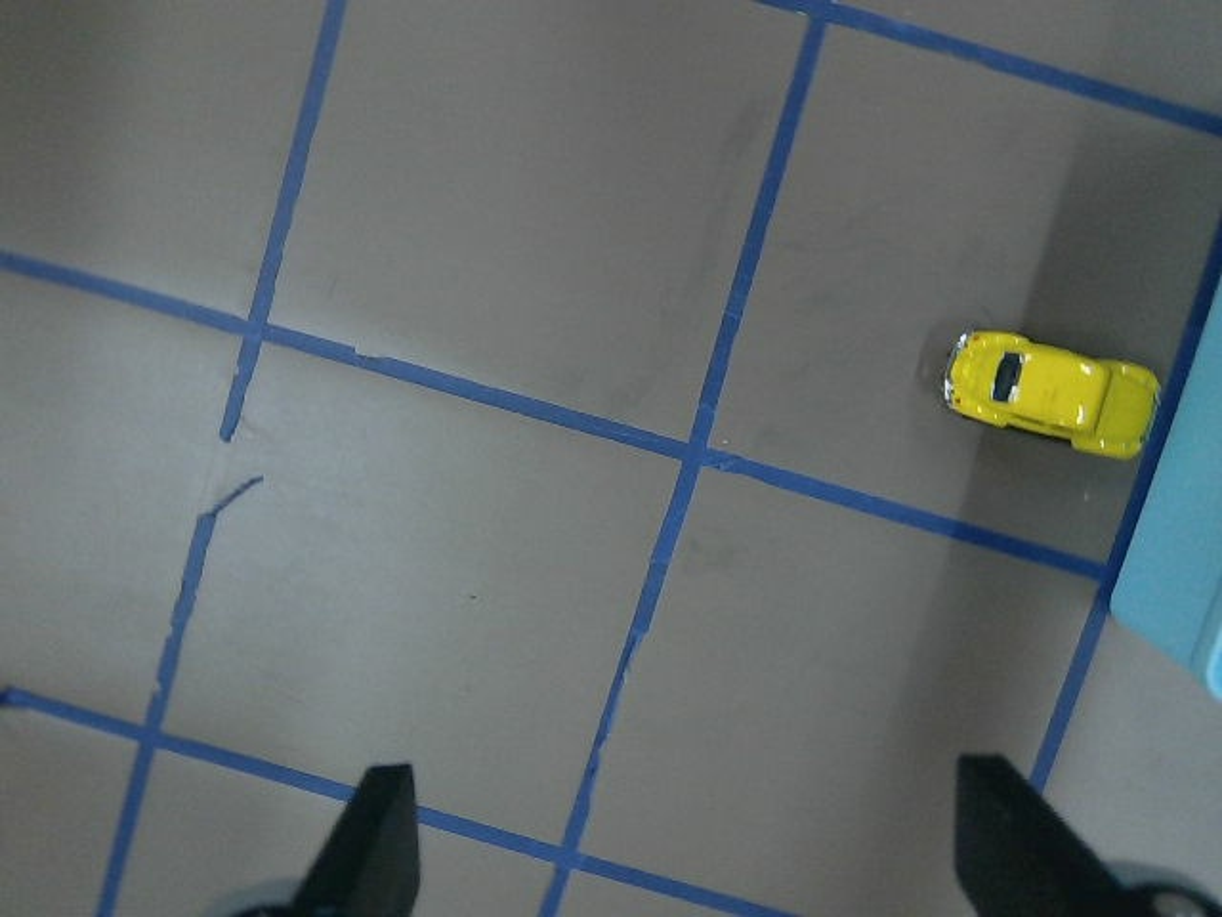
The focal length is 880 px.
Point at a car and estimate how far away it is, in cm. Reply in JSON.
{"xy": [1007, 381], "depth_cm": 45.0}
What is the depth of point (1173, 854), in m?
0.500
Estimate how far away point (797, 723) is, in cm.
49.6
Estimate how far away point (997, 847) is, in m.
0.129
